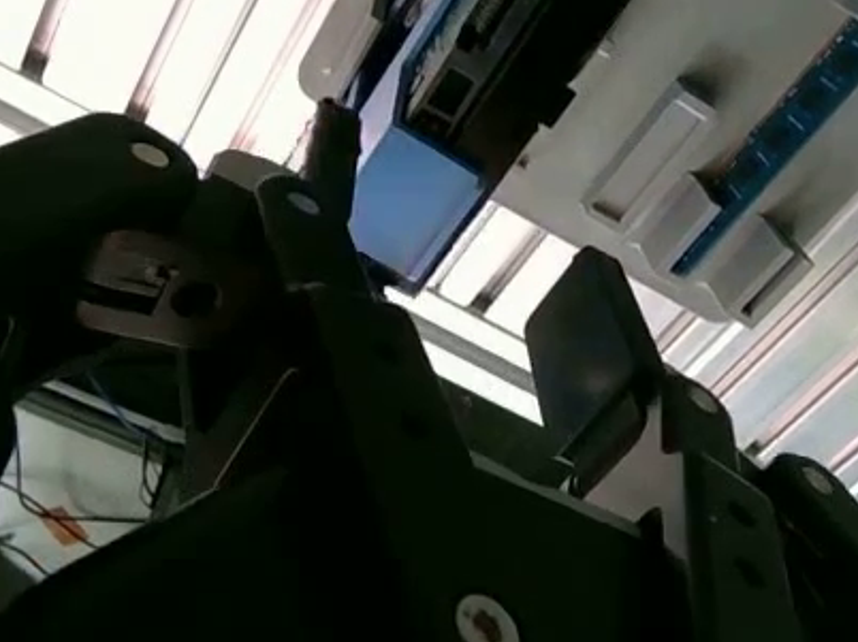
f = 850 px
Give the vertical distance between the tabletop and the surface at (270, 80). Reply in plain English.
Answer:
Relative to the tabletop, the height of the surface at (270, 80) is 0.0 cm.
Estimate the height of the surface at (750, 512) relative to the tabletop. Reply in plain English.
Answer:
The surface at (750, 512) is 23.7 cm above the tabletop.
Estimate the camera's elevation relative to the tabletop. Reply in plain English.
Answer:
The camera is 30.2 cm above the tabletop.
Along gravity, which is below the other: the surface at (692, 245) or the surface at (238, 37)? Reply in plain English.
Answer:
The one that's lower is the surface at (238, 37).
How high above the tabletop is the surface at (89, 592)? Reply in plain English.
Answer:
The surface at (89, 592) is 26.3 cm above the tabletop.
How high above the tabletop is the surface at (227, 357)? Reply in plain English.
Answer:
Relative to the tabletop, the height of the surface at (227, 357) is 21.7 cm.
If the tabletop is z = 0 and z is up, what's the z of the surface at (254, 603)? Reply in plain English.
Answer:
Measured up from the tabletop, the surface at (254, 603) is at 26.0 cm.
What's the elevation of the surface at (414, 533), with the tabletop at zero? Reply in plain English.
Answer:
The surface at (414, 533) is 25.5 cm above the tabletop.
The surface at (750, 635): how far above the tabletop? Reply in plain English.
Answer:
The surface at (750, 635) is 25.4 cm above the tabletop.
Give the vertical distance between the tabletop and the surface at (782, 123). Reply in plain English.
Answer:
The surface at (782, 123) is 1.7 cm above the tabletop.
